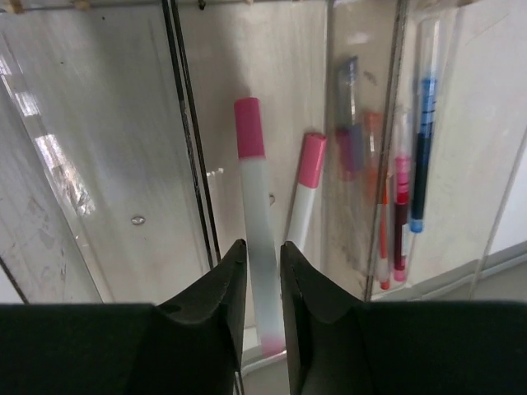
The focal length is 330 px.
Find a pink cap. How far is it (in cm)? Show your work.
Location: (249, 137)
Edges: (236, 129), (261, 127)
Apparent span = sqrt((261 - 236)^2 + (129 - 127)^2) = 25 px
Physical span: about 1.1 cm
Depth = focal length * physical span / apparent span = 330 * 1.1 / 25 = 14.5 cm
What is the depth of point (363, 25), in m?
0.169
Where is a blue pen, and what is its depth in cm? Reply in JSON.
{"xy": [429, 28], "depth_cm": 17.8}
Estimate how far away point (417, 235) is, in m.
0.256
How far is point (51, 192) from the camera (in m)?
0.169
